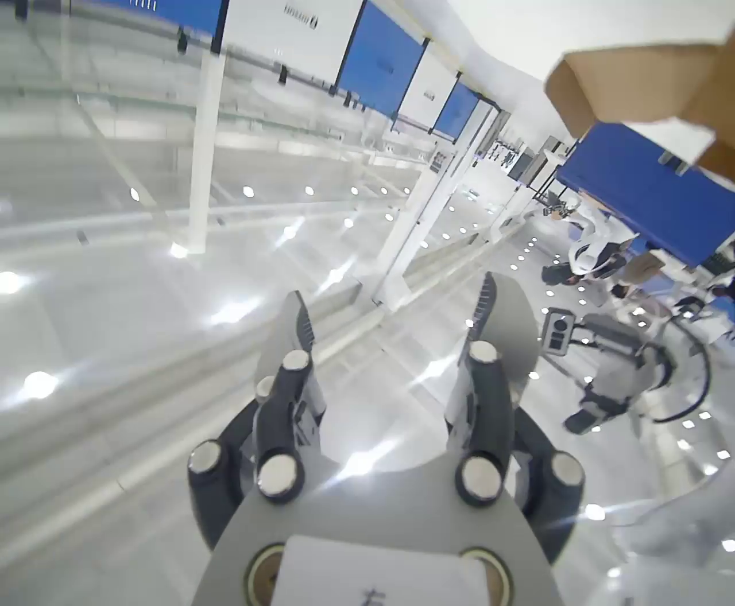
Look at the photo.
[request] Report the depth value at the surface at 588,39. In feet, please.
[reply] It's about 1 foot away.
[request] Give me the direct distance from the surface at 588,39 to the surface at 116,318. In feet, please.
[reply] It's about 15 feet.
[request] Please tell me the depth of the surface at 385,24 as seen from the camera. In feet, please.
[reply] Roughly 11 feet.
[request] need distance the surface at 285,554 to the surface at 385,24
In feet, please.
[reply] approx 16 feet
